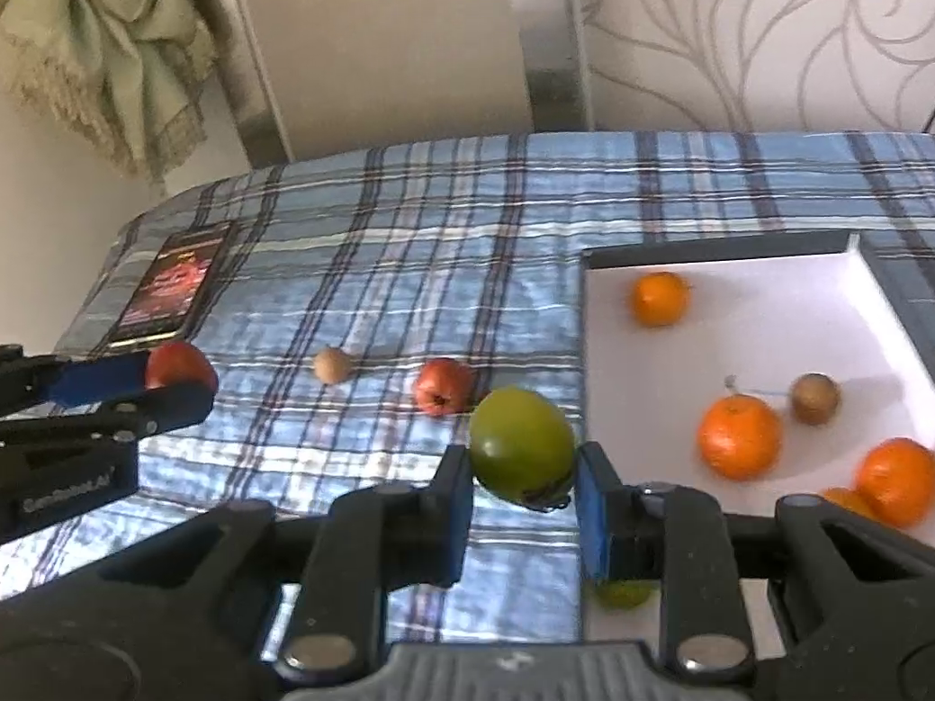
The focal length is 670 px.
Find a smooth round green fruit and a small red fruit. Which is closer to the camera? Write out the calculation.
Smooth round green fruit: pixel (522, 444), depth: about 14.0 cm
Small red fruit: pixel (444, 385), depth: about 35.5 cm
Depths: 14.0 < 35.5
Closer to the camera: smooth round green fruit
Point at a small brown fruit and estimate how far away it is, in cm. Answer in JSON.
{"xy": [814, 399], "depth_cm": 30.2}
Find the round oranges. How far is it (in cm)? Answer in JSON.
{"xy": [738, 437], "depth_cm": 28.1}
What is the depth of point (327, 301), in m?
0.473
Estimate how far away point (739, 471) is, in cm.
28.2
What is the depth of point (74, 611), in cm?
5.3
